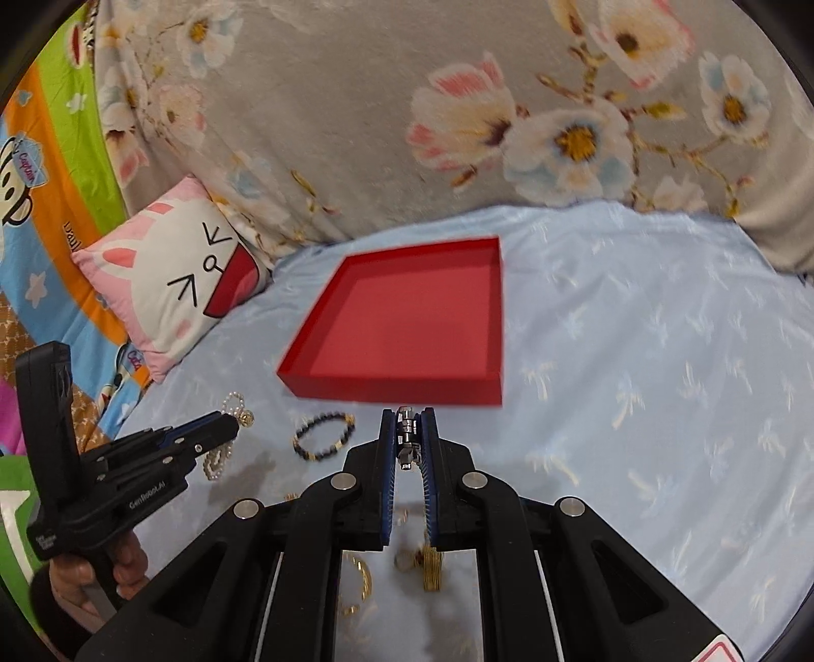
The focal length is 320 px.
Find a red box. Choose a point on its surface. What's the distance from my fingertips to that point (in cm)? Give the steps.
Where the fingertips would meet: at (411, 429), depth ≈ 12.9 cm
Red box: at (407, 326), depth ≈ 40.4 cm
Ahead = object depth - fingertip depth = 40.4 - 12.9 = 27.5 cm
Right of the fingertips ≈ -0.3 cm
Down from the fingertips ≈ -5.7 cm
Distance = sqrt(ahead^2 + right^2 + down^2) = sqrt(27.5^2 + (-0.3)^2 + (-5.7)^2) = 28.1 cm
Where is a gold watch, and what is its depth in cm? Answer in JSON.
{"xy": [433, 570], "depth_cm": 18.9}
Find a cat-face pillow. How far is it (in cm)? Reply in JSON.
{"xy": [172, 275], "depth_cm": 48.1}
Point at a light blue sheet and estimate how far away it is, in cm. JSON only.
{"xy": [661, 382], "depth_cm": 24.0}
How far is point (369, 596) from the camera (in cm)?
18.4
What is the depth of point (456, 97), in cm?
34.8
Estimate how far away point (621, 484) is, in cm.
19.4
